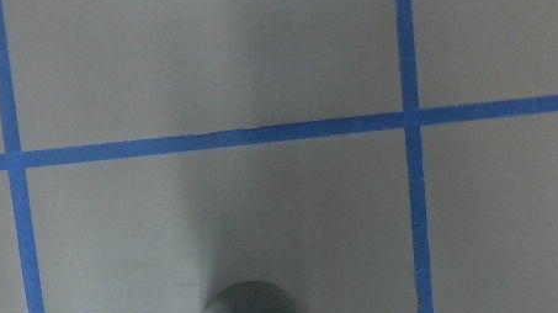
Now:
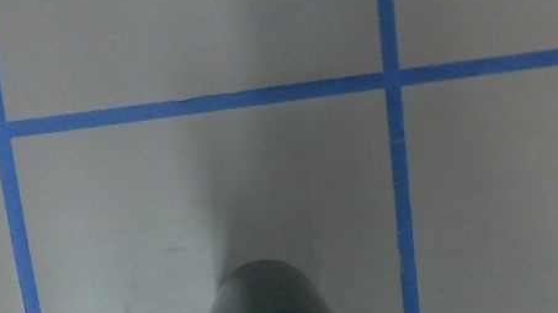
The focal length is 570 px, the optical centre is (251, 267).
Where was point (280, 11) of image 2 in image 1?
[301, 49]
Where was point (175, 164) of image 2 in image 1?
[191, 198]
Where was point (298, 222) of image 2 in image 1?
[315, 259]
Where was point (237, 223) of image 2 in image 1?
[252, 259]
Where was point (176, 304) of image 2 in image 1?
out of view
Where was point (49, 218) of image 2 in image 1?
[62, 250]
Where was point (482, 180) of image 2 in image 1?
[501, 221]
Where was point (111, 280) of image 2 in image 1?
out of view
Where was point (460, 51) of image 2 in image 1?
[480, 92]
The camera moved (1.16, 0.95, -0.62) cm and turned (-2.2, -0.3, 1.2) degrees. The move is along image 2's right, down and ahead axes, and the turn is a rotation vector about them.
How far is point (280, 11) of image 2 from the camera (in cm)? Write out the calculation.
Match in image 1: (301, 49)
Lens distortion: small
Without the rotation = (301, 49) rotated by (2.2, 0.3, -1.2) degrees = (300, 22)
Disparity in x = 300 − 280 = 20 px
Pixels from centre = 300 − 251 = 49 px
Depth = (focal length × move right − pixels from centre × move ahead) ÷ disparity = (570 × 1.16 − 49 × (-0.62)) ÷ 20 = (661.2 − (-30.38)) ÷ 20 = 691.58 ÷ 20 = 34.6 cm
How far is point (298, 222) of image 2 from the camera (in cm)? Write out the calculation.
Match in image 1: (315, 259)
Lens distortion: small
Without the rotation = (315, 259) rotated by (2.2, 0.3, -1.2) degrees = (318, 236)
Disparity in x = 318 − 298 = 20 px
Pixels from centre = 318 − 251 = 67 px
Depth = (focal length × move right − pixels from centre × move ahead) ÷ disparity = (570 × 1.16 − 67 × (-0.62)) ÷ 20 = (661.2 − (-41.54)) ÷ 20 = 702.74 ÷ 20 = 35.1 cm
